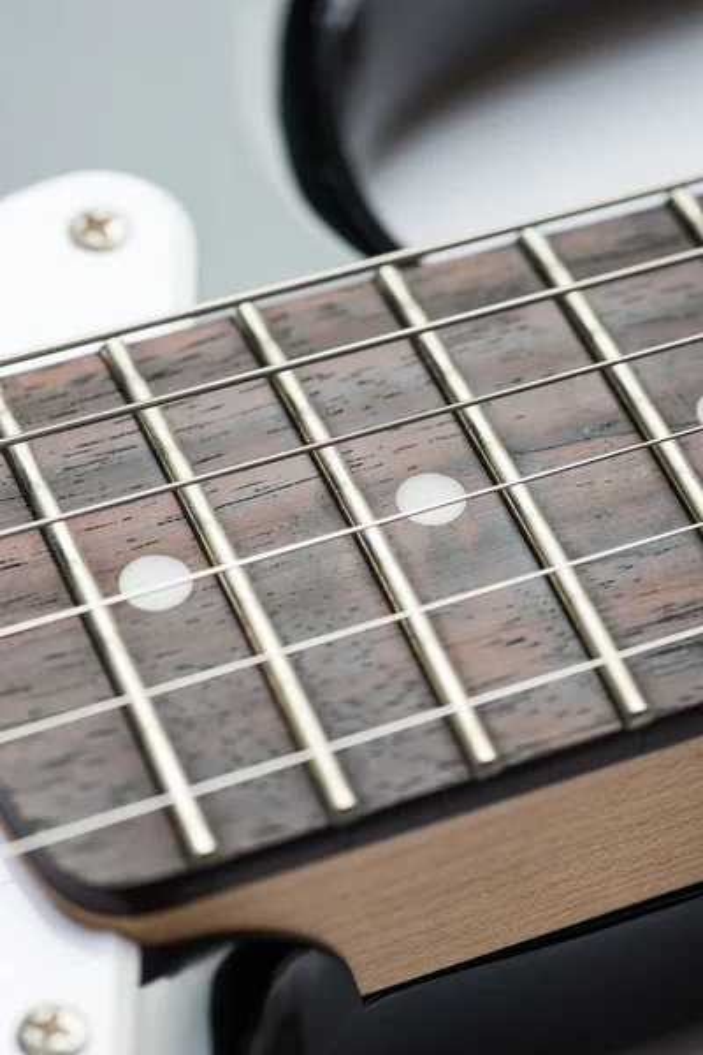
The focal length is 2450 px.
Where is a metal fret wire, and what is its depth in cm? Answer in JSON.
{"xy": [234, 588], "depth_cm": 20.3}
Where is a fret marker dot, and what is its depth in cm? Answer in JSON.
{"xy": [153, 579], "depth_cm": 20.4}
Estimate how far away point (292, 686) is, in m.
0.199
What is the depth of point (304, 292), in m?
0.230
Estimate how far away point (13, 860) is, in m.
0.193
